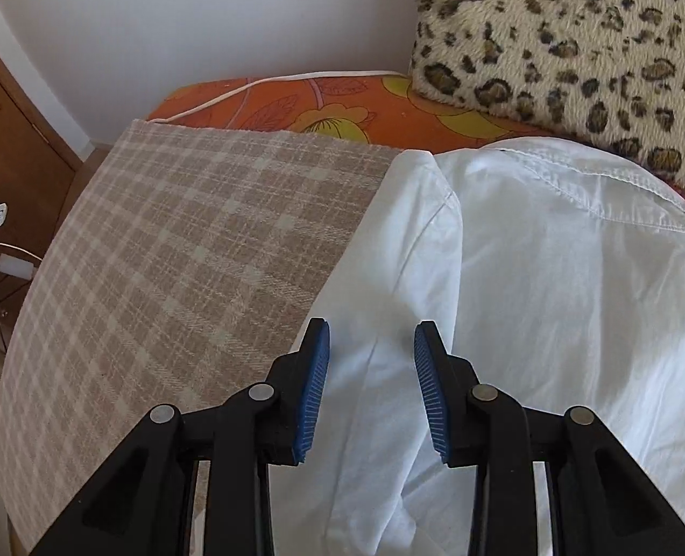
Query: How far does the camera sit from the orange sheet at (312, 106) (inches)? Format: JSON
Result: {"estimate_in": 10}
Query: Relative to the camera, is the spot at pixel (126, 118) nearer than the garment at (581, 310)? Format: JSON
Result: {"estimate": false}
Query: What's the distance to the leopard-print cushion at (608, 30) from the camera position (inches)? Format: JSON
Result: {"estimate_in": 4}
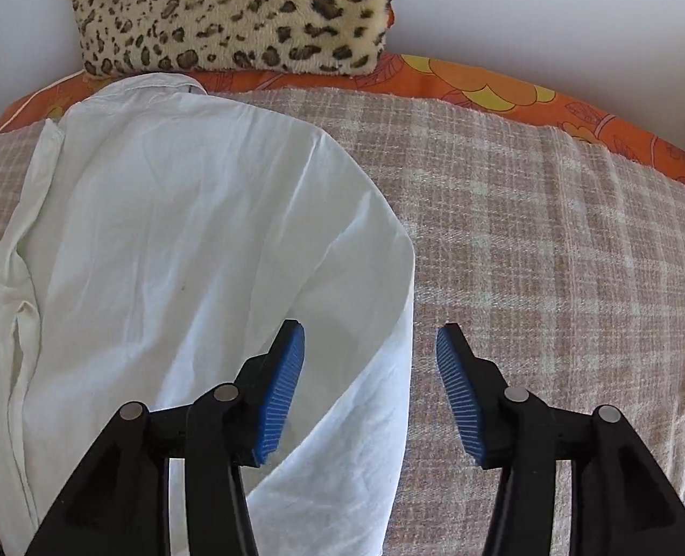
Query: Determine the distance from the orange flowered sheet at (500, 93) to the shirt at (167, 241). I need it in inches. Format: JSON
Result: {"estimate_in": 12}
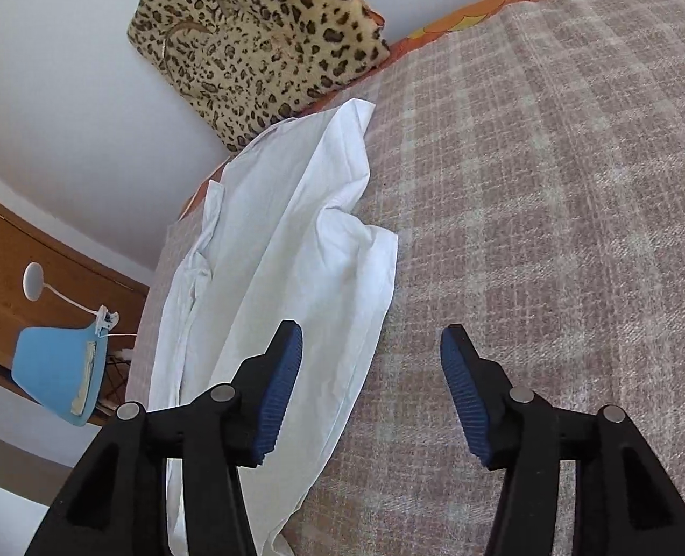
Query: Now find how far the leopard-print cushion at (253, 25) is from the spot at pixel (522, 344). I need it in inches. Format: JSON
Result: {"estimate_in": 19}
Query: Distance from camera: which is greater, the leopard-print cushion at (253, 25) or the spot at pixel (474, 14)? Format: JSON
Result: {"estimate": "leopard-print cushion at (253, 25)"}
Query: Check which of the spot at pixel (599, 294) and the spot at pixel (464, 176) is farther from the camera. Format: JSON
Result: {"estimate": "spot at pixel (464, 176)"}
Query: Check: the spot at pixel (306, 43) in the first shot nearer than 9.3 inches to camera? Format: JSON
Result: {"estimate": false}
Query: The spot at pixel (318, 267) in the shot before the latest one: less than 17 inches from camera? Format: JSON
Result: {"estimate": true}
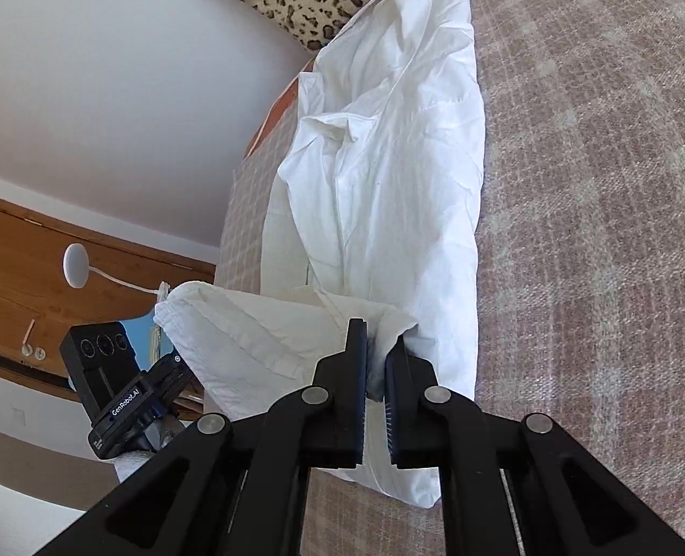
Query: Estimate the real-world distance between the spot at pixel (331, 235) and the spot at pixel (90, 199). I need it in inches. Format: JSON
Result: {"estimate_in": 63}
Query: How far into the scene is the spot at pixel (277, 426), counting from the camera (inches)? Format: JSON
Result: {"estimate_in": 3}
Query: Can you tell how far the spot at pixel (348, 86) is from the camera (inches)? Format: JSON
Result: {"estimate_in": 11}
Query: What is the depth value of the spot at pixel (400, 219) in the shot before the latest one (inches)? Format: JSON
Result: {"estimate_in": 8}
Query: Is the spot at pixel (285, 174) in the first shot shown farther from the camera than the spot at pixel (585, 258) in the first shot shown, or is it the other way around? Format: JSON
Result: {"estimate": "spot at pixel (285, 174) in the first shot shown"}
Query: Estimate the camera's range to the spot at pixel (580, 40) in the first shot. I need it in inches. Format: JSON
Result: {"estimate_in": 5}
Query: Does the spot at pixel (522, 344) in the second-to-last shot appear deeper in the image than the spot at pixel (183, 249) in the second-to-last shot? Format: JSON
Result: {"estimate": false}
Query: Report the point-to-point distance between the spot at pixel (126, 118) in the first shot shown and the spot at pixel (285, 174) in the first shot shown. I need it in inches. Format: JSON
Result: {"estimate_in": 34}
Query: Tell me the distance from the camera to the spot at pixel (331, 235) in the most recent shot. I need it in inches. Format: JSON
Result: {"estimate_in": 8}
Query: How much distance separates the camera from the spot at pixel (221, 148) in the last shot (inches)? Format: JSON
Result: {"estimate_in": 34}
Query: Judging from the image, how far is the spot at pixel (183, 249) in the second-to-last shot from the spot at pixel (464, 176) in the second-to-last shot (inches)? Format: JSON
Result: {"estimate_in": 22}
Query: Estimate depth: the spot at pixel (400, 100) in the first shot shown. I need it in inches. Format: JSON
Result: {"estimate_in": 9}
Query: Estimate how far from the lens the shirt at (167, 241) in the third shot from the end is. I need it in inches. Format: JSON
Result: {"estimate_in": 7}
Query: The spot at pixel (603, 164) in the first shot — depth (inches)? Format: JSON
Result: {"estimate_in": 5}
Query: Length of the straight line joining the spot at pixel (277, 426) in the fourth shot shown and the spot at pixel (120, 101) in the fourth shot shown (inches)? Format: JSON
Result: {"estimate_in": 37}
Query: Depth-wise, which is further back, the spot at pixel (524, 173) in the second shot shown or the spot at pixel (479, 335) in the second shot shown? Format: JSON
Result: {"estimate": "spot at pixel (524, 173) in the second shot shown"}
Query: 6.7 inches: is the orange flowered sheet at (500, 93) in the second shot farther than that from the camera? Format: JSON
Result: {"estimate": true}
